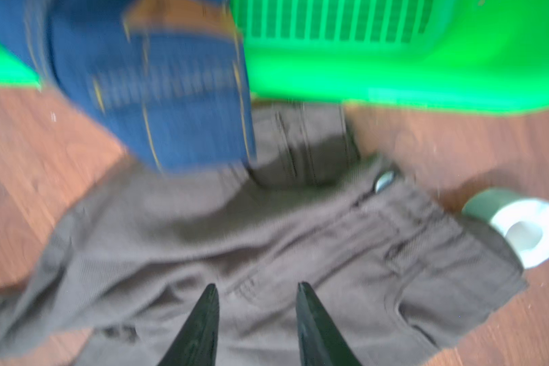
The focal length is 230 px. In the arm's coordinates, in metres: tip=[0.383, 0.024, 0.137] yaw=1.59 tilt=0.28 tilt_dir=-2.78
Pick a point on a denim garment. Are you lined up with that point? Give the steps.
Denim garment: at (161, 85)
Where the gripper would land: (275, 209)
Error right in the picture ≈ -0.040 m
Error up in the picture ≈ 0.080 m
Picture right, in the arm's axes = (cos(yaw), sin(yaw)) = (cos(1.59), sin(1.59)) = (-0.019, 1.000)
Picture up, in the arm's axes = (-sin(yaw), cos(yaw)) = (-1.000, -0.019)
Move = error right × picture right + error up × picture up = -0.040 × (-0.019, 1.000) + 0.080 × (-1.000, -0.019) = (-0.079, -0.042) m
New position = tip + move = (0.383, 0.024) + (-0.079, -0.042) = (0.304, -0.018) m
Distance to move = √((-0.079)² + (-0.042)²) = 0.089 m
Lined up (within 0.02 m)? 0.089 ≥ 0.02, so no
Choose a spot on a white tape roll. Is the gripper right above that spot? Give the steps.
White tape roll: at (527, 219)
Where the gripper would land: (275, 209)
Error right in the picture ≈ 0.193 m
Error up in the picture ≈ -0.001 m
Picture right, in the arm's axes = (cos(yaw), sin(yaw)) = (cos(1.59), sin(1.59)) = (-0.019, 1.000)
Picture up, in the arm's axes = (-sin(yaw), cos(yaw)) = (-1.000, -0.019)
Move = error right × picture right + error up × picture up = 0.193 × (-0.019, 1.000) + (-0.001) × (-1.000, -0.019) = (-0.003, 0.193) m
New position = tip + move = (0.383, 0.024) + (-0.003, 0.193) = (0.380, 0.217) m
Distance to move = √((-0.003)² + 0.193²) = 0.193 m
Lined up (within 0.02 m)? 0.193 ≥ 0.02, so no
